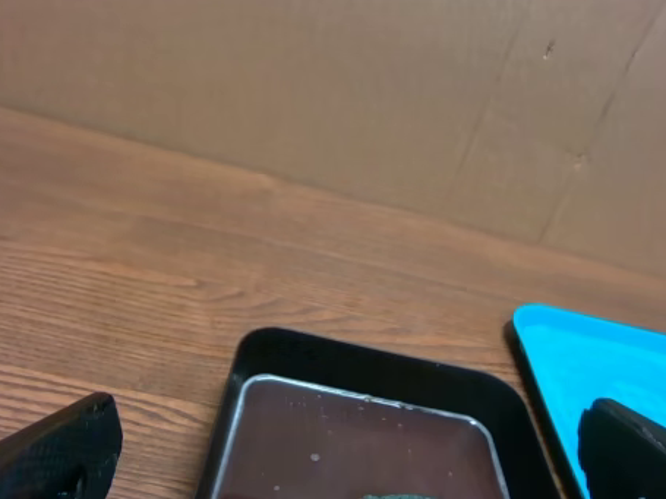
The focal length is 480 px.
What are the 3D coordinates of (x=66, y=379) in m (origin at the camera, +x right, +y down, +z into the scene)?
(-0.158, 0.077, 0.286)

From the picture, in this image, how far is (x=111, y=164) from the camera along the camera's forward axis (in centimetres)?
53.1

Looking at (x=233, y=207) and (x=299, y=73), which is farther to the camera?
(x=299, y=73)

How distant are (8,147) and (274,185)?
28.3cm

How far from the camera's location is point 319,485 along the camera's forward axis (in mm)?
262

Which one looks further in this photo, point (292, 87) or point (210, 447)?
point (292, 87)

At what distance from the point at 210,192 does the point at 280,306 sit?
8.02 inches

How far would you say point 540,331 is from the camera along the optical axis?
454mm

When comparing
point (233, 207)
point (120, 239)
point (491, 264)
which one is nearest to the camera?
point (120, 239)

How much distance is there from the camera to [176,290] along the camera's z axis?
14.95 inches

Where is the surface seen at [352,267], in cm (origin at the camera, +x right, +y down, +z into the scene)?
(1.9, 1.8, 47.8)

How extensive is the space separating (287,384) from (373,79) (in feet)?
1.277

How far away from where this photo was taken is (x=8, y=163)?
47.9cm

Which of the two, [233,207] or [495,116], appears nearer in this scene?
[233,207]

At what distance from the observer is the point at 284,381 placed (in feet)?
1.040

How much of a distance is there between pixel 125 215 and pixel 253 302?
162 millimetres

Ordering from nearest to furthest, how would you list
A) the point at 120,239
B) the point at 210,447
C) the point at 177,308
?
1. the point at 210,447
2. the point at 177,308
3. the point at 120,239

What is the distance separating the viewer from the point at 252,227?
1.620 ft

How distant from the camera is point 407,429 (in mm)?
310

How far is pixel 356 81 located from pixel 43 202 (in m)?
0.354

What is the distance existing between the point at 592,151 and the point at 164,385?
565 millimetres

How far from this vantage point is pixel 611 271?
63.8 cm

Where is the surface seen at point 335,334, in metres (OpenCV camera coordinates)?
(0.003, 0.068, 0.382)
